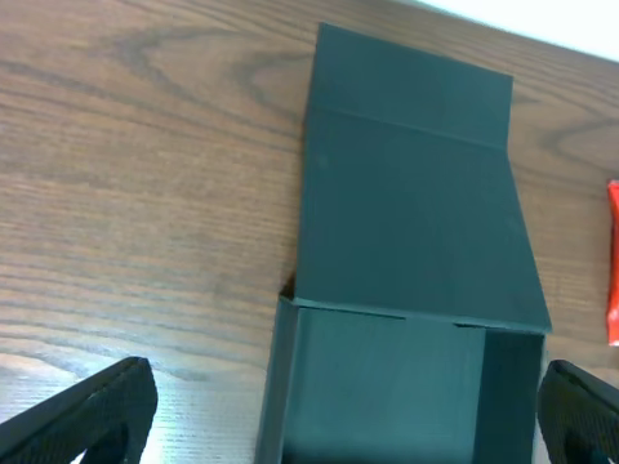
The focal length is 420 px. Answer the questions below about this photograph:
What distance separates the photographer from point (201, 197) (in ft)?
1.131

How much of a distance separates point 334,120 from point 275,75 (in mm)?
63

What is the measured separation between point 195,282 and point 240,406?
106 millimetres

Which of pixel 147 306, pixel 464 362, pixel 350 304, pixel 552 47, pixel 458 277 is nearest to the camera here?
pixel 350 304

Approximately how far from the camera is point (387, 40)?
1.260 feet

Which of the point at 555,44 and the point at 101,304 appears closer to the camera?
the point at 101,304

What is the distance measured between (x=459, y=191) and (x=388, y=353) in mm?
156

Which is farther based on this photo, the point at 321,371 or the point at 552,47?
the point at 552,47

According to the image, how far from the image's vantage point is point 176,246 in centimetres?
33.9

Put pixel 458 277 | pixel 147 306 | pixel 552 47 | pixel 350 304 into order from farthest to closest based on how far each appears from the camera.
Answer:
pixel 552 47 → pixel 147 306 → pixel 458 277 → pixel 350 304

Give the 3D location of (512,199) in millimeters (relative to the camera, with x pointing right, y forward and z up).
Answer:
(185, 367, 30)

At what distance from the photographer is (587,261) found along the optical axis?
1.340ft

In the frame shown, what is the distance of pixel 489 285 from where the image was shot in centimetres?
31.1

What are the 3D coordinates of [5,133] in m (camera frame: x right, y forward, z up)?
(-0.221, 0.323, 0.072)

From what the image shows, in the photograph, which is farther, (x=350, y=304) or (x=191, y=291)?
(x=191, y=291)

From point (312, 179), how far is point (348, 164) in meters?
0.037

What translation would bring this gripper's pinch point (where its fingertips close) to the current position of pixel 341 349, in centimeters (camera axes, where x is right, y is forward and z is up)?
(2.1, 26.2, -6.7)

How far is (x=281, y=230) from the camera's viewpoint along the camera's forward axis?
355 mm

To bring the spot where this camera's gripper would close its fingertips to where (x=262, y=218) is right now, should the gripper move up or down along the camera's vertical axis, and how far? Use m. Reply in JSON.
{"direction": "up", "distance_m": 0.045}

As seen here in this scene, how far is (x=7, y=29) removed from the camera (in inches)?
12.89

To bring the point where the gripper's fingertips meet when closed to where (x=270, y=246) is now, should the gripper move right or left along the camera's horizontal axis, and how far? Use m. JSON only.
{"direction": "left", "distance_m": 0.039}

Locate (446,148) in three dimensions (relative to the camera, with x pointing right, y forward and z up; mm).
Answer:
(128, 379, 77)

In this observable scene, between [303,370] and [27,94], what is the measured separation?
0.983 feet

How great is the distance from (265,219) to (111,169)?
0.123 metres

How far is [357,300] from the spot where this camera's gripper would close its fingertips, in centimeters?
18.8

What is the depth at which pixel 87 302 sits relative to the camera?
12.80 inches

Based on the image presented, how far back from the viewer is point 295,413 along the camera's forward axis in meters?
0.347
